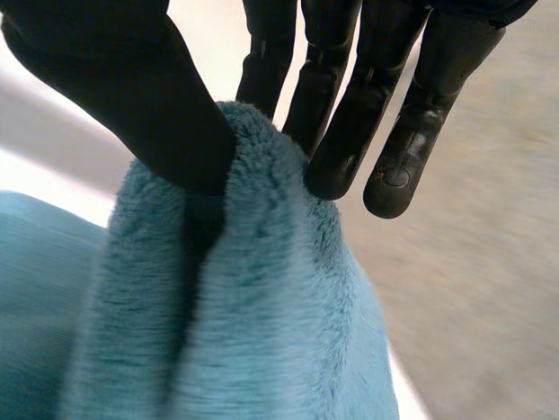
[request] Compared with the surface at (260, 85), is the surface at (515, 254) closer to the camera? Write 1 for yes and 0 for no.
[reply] 0
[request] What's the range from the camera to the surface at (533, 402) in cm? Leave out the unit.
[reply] 48.6
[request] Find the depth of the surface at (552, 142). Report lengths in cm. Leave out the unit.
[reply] 57.6
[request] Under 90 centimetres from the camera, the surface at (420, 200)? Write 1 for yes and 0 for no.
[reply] 1
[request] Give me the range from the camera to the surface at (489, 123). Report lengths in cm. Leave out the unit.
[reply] 64.4
